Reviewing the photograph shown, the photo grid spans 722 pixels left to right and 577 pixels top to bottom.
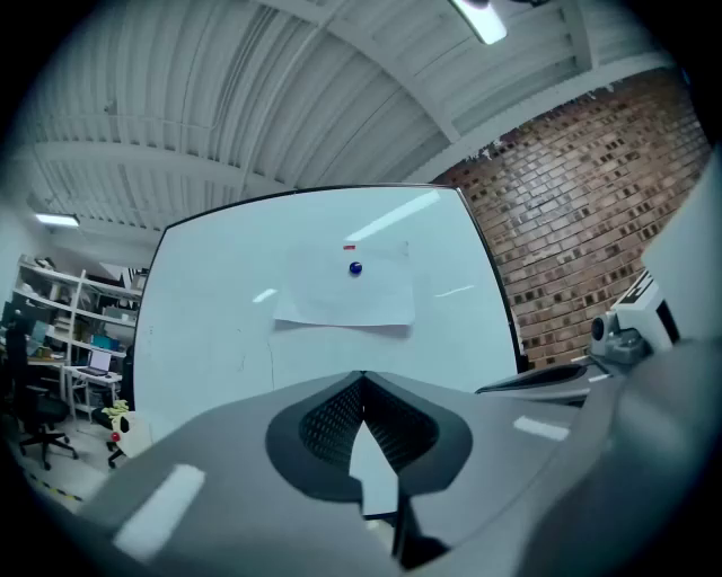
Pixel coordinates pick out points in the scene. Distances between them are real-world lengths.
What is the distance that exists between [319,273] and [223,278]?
0.260 meters

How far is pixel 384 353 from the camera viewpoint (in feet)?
1.057

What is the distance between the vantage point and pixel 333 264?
0.392 m

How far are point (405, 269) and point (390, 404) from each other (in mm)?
345

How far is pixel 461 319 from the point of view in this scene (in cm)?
35.0

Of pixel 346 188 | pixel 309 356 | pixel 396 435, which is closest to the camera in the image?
pixel 396 435

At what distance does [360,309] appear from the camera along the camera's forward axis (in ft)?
1.160

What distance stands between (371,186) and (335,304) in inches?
15.76

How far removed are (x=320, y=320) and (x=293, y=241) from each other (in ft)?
0.717

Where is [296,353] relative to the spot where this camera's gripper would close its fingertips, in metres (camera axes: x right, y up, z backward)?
(-0.135, -0.079, -0.205)

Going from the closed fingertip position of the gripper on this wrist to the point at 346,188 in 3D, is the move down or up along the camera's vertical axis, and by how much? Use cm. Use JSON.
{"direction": "up", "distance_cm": 36.6}

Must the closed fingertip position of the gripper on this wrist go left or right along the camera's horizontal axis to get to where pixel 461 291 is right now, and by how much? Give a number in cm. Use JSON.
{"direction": "right", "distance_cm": 23.7}

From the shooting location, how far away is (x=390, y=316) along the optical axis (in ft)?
1.149

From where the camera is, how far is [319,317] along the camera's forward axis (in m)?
0.345

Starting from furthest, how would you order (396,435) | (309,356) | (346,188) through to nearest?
(346,188), (309,356), (396,435)

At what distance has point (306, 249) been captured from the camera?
1.331 feet

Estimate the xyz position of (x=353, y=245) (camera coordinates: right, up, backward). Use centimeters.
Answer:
(-1.6, 10.4, -41.3)

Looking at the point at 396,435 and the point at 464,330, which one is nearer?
the point at 396,435

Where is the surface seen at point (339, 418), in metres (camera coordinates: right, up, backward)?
(-0.011, -0.068, -0.074)

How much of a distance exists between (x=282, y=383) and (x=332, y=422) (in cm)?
28.6

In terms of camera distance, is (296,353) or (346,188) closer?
(296,353)

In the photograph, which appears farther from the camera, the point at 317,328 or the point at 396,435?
the point at 317,328

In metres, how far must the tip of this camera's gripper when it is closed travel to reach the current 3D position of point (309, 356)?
0.245

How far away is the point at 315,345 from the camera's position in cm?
32.2

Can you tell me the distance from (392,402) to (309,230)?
1.433 feet

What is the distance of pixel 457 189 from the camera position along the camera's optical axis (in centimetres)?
51.5

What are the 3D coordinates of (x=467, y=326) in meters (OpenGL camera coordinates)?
(0.244, -0.089, -0.345)
